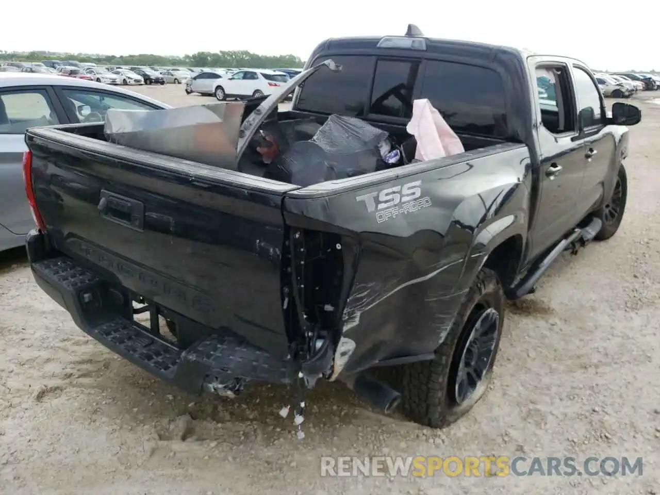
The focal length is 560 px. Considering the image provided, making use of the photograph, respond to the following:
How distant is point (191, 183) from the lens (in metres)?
2.13

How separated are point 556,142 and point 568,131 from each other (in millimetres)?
504

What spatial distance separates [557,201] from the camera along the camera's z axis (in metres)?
3.80

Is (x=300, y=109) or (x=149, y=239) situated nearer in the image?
(x=149, y=239)

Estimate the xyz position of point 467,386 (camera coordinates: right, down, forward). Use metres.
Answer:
(0.77, 0.78, 3.11)

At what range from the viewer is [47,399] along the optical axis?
10.2ft

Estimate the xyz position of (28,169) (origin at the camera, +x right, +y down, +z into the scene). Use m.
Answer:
(-1.65, -0.43, 3.04)

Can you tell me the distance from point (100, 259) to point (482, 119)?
7.69 ft

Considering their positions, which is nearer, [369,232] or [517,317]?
[369,232]

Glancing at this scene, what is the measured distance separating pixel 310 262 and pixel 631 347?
9.72ft

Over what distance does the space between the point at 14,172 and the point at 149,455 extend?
315 centimetres

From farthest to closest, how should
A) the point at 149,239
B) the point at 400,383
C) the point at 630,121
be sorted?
the point at 630,121 → the point at 400,383 → the point at 149,239

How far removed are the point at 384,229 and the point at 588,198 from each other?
10.8 feet

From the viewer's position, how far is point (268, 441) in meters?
2.84

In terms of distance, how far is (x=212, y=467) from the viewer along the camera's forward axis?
2.64 metres

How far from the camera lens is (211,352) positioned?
7.32ft

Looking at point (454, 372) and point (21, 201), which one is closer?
point (454, 372)

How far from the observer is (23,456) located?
8.77 ft

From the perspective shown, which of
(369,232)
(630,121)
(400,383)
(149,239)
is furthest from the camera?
(630,121)

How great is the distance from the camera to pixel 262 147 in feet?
9.78

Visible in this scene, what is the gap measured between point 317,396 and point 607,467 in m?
1.54

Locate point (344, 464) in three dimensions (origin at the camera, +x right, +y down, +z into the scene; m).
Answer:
(0.07, 1.06, 2.71)

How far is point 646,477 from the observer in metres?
2.70
